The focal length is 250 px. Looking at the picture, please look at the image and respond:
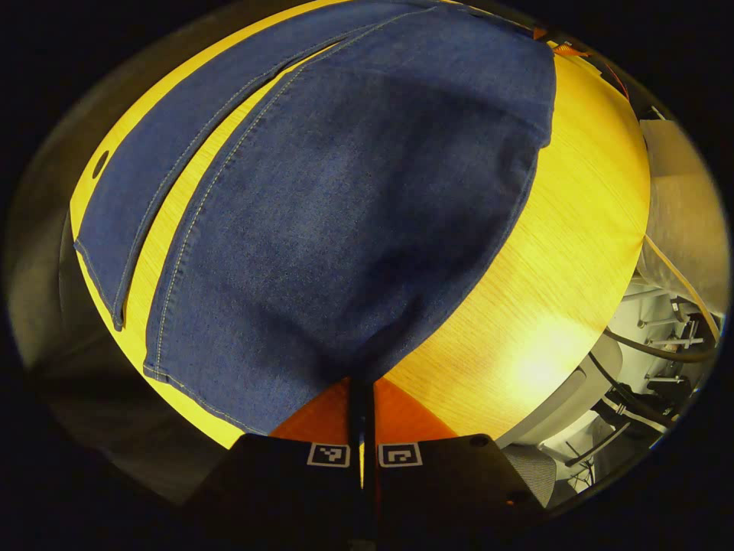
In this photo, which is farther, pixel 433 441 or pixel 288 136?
pixel 288 136

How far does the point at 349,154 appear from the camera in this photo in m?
0.12

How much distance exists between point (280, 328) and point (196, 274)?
3.00 inches

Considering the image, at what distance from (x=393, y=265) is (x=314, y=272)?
0.142ft

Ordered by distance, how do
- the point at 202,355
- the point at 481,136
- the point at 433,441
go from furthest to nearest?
the point at 202,355, the point at 481,136, the point at 433,441

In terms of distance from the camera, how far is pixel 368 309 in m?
0.13

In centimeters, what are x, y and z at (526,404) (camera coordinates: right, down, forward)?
(12.6, 11.4, 13.7)

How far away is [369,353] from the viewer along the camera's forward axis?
134mm

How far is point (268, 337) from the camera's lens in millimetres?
138

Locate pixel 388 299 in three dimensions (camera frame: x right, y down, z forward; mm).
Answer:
(11, 15, 132)

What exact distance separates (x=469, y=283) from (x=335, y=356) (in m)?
0.09

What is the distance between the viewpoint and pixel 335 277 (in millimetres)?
133

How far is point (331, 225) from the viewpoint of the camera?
129 mm

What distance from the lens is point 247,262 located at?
0.14m

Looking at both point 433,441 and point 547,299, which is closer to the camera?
point 433,441

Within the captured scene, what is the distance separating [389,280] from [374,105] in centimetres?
12.6

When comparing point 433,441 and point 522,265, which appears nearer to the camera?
point 433,441

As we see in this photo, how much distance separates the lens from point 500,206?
0.396ft

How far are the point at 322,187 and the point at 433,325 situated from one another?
0.11 m

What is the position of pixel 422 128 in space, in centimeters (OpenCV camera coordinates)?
(3.3, -10.0, 11.9)

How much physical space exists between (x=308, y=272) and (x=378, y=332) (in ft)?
0.18

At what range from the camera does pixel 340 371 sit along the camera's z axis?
0.14 m

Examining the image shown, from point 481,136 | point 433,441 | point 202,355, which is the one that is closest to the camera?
point 433,441
